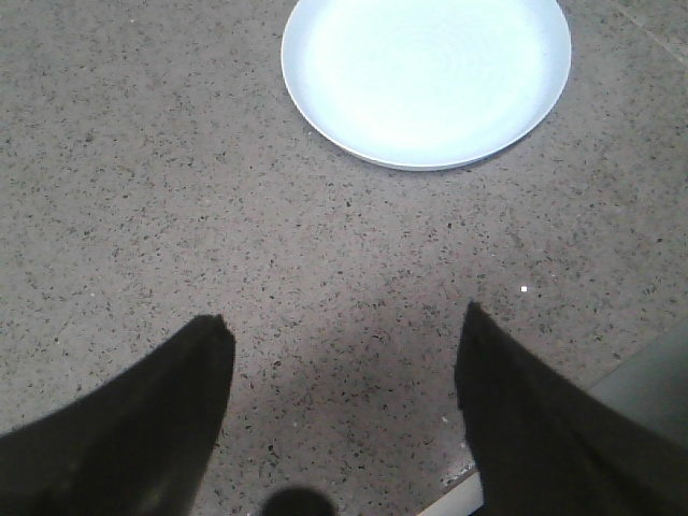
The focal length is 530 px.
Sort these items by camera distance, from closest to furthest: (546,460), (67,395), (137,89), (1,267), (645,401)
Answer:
(546,460), (645,401), (67,395), (1,267), (137,89)

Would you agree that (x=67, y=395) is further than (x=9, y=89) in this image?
No

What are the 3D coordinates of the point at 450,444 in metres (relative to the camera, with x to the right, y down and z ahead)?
(0.053, 0.105, 0.264)

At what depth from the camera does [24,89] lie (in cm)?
37.9

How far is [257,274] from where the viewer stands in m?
0.308

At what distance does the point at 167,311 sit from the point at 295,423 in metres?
0.098

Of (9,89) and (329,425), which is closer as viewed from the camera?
(329,425)

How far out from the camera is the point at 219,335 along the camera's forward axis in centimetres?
11.1

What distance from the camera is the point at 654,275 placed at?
28.9cm

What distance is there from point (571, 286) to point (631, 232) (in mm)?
49

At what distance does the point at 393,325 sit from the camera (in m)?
0.290

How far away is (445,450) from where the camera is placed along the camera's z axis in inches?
10.34

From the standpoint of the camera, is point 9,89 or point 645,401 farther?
point 9,89

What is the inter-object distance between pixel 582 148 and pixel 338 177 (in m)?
0.150

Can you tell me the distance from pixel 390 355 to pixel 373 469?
56mm

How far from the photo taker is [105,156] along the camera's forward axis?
0.350 metres

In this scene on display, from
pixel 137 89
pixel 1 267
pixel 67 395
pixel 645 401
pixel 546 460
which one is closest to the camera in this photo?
pixel 546 460

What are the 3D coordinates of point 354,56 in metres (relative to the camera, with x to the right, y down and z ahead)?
(0.006, -0.122, 0.363)

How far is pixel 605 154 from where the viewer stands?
12.64 inches

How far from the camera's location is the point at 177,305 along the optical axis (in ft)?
0.999

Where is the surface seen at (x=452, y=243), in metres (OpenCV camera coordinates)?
(0.062, 0.005, 0.306)

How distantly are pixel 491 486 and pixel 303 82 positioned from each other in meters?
0.296

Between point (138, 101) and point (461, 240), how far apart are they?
0.783 feet
